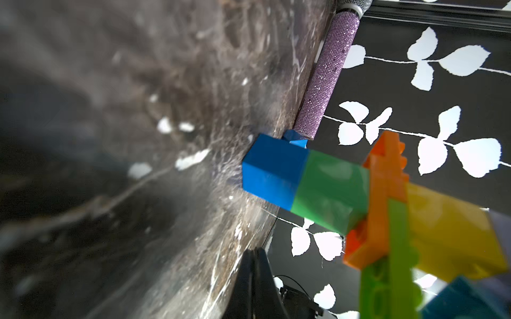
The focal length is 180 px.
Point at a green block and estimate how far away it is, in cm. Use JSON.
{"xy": [332, 193], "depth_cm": 10.4}
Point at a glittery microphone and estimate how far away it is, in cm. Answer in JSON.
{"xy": [322, 81], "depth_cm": 27.5}
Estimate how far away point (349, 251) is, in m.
0.10
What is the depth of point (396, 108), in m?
0.57
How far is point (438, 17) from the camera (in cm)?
51.8
